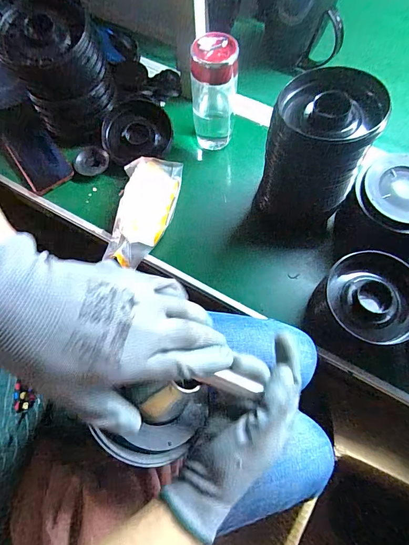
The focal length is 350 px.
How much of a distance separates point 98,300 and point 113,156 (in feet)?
1.482

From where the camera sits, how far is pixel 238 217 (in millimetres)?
587

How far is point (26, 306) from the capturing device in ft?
0.664

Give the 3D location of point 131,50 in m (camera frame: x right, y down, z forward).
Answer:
(-0.144, -0.436, 0.685)

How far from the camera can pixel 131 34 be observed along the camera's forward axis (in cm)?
67.4

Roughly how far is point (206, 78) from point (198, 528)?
1.770 feet

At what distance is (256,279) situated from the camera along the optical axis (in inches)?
21.41

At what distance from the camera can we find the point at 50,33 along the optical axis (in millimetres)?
504

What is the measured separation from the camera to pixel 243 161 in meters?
0.609

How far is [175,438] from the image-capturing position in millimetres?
301

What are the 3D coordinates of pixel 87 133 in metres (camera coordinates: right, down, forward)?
(-0.209, -0.248, 0.625)

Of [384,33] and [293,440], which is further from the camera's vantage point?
[384,33]

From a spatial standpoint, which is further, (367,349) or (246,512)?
(367,349)

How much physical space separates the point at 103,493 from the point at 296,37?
2.738ft

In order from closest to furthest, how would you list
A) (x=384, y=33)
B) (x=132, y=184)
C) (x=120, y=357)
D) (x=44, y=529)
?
1. (x=120, y=357)
2. (x=44, y=529)
3. (x=132, y=184)
4. (x=384, y=33)

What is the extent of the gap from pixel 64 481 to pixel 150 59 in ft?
2.356

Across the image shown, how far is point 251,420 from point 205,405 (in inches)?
2.32

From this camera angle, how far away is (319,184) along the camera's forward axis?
47.1cm

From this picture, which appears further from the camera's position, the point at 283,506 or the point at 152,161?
the point at 152,161

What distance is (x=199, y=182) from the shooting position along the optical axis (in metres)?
0.616

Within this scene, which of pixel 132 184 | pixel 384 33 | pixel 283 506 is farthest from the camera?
pixel 384 33

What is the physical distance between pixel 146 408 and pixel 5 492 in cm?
19.2

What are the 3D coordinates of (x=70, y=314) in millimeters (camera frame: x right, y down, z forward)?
(-80, 25, 208)
